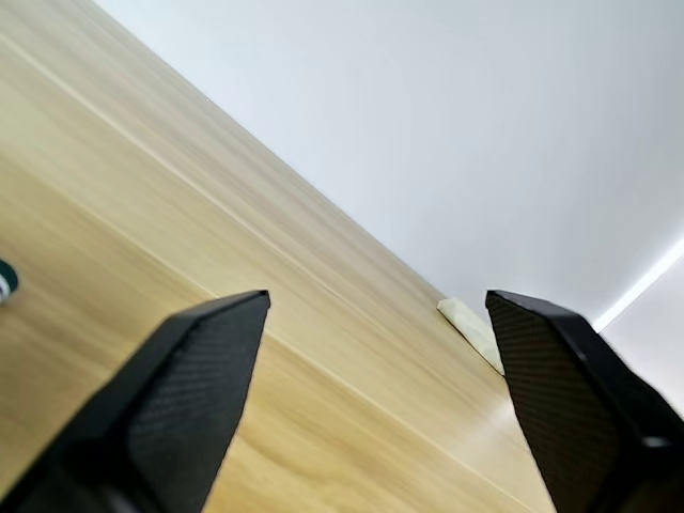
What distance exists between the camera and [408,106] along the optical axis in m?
0.57

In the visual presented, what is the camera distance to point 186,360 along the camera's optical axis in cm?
6.3

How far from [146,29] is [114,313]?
58.2cm

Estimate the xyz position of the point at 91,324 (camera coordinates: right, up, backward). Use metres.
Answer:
(-0.092, -0.018, -0.118)

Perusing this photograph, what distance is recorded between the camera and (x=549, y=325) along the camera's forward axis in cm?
6.7

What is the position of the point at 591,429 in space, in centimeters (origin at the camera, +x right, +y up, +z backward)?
(4.3, -2.7, -5.6)

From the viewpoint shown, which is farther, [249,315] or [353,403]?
[353,403]

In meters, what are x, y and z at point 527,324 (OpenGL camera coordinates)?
(0.042, -0.011, -0.075)

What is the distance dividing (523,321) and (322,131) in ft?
1.88

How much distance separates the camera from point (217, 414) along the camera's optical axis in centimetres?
7.6

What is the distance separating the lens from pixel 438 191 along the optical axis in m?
0.64

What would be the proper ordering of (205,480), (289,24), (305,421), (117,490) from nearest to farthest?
(117,490) < (205,480) < (305,421) < (289,24)

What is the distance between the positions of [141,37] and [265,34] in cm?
19.3

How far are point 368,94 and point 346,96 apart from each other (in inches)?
1.45

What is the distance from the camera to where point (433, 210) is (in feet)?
2.13

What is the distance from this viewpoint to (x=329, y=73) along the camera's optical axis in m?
0.54

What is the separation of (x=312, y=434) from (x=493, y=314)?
4.08 inches

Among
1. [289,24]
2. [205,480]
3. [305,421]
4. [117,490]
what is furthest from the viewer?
[289,24]

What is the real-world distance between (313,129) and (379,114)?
0.12 m

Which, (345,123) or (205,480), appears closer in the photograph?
(205,480)

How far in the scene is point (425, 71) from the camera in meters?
0.55

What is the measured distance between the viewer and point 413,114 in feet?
1.89

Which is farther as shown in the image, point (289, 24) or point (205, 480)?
point (289, 24)
